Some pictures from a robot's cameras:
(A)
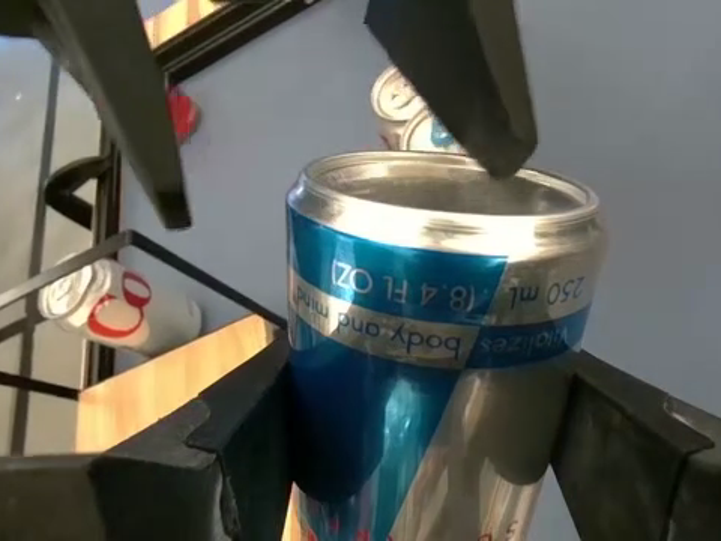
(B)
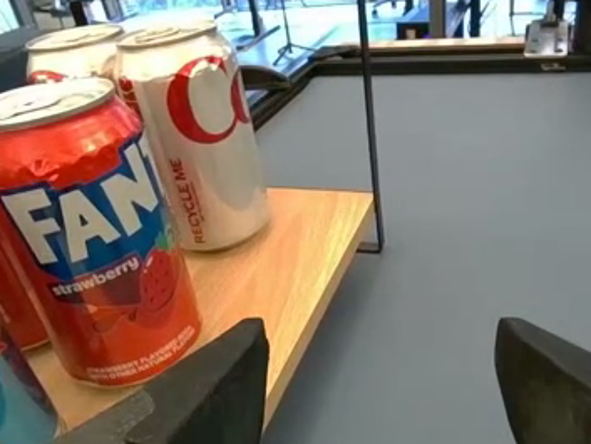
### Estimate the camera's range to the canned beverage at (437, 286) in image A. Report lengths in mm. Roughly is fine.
Approx. 66 millimetres.

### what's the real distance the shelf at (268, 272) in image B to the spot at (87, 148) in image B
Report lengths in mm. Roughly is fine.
Approx. 136 millimetres.

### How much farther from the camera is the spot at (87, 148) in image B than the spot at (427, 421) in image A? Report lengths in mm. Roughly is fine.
121 millimetres.

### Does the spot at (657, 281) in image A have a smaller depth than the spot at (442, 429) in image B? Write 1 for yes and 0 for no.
0

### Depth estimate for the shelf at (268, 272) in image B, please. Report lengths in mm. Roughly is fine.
Approx. 306 millimetres.

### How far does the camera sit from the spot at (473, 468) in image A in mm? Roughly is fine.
Approx. 77 millimetres.

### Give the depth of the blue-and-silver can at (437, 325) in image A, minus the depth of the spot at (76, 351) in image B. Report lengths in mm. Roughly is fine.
-161 millimetres.

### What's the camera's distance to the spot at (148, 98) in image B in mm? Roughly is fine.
Approx. 279 millimetres.

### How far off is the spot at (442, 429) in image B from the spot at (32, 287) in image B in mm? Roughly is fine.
Approx. 190 millimetres.

